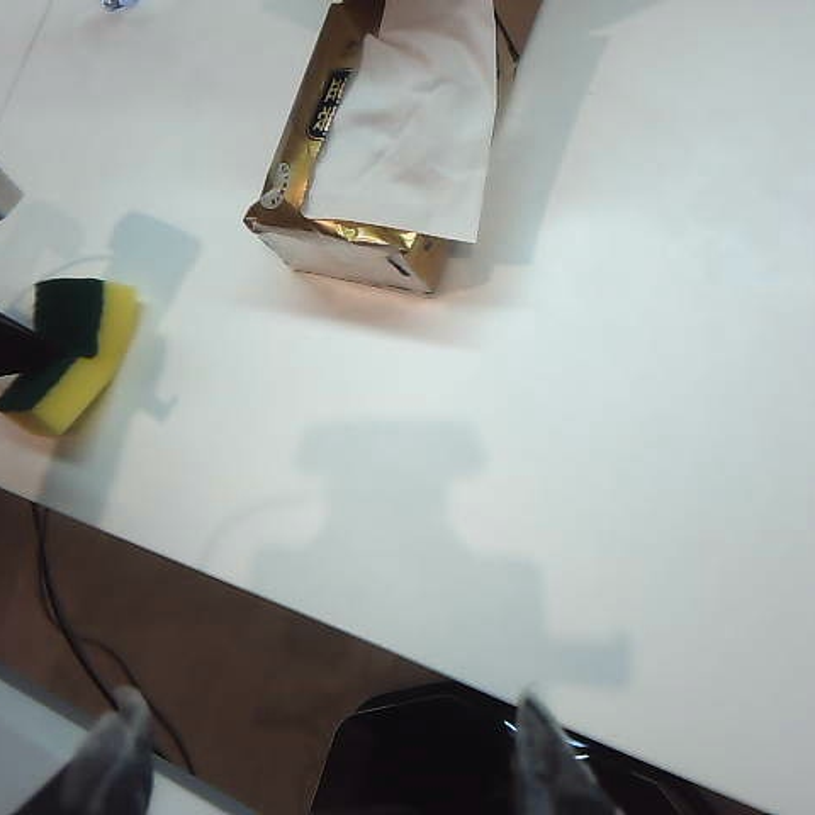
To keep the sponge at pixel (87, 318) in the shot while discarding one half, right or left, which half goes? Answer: Right
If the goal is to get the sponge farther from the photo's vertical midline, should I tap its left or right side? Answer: Right
